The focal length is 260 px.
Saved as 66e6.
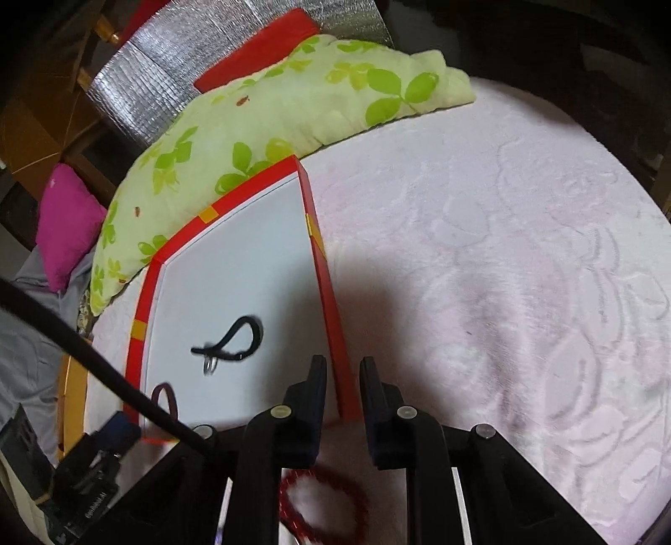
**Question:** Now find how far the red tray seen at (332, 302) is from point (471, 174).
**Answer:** Roughly 17.1cm

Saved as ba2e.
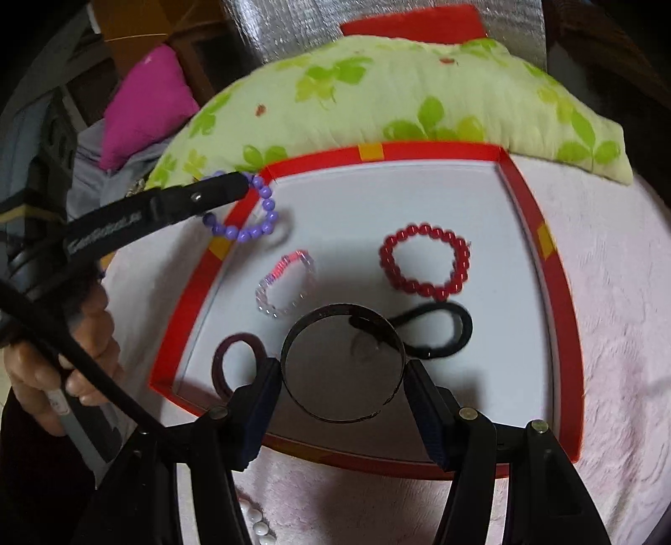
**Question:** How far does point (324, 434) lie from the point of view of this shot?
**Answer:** Roughly 12.8cm

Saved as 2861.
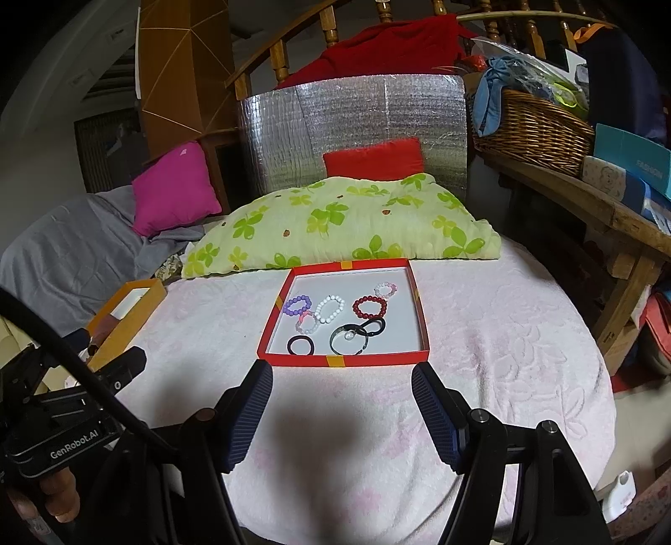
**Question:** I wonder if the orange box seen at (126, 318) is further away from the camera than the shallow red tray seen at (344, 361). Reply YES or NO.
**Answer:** YES

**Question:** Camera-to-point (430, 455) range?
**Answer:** Roughly 25.4cm

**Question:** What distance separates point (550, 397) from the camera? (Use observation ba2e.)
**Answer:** Roughly 10.1cm

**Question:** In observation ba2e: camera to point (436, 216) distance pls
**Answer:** Roughly 18.9cm

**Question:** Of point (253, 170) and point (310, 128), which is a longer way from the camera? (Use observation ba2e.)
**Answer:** Point (253, 170)

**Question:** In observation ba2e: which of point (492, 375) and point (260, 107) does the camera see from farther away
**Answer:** Point (260, 107)

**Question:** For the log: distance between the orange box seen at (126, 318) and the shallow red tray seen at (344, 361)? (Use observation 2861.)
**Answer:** Roughly 57.0cm

